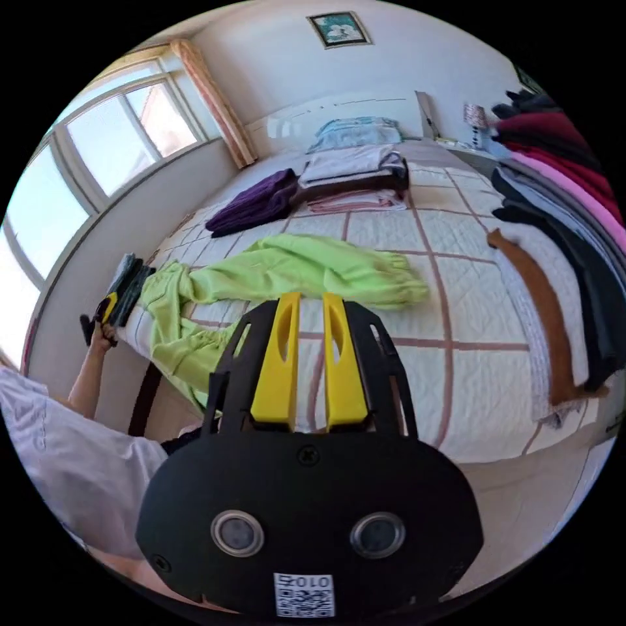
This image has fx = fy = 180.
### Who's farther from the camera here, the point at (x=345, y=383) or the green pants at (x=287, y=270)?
green pants at (x=287, y=270)

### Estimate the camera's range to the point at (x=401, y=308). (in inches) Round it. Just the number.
11

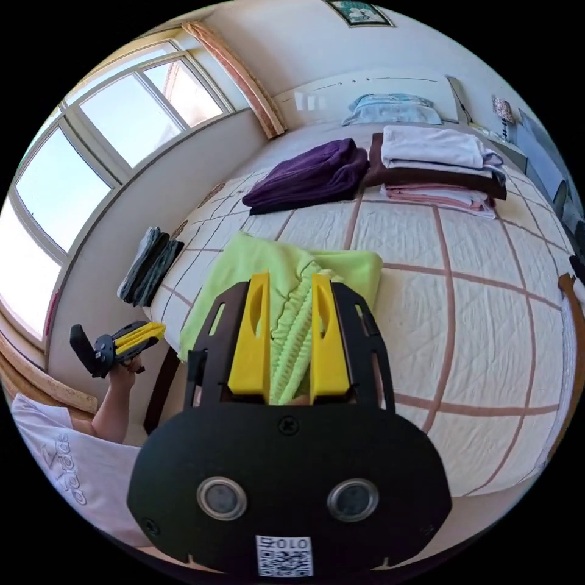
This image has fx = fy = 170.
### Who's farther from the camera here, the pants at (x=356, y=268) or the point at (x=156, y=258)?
point at (x=156, y=258)

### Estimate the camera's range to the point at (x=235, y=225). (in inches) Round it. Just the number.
23

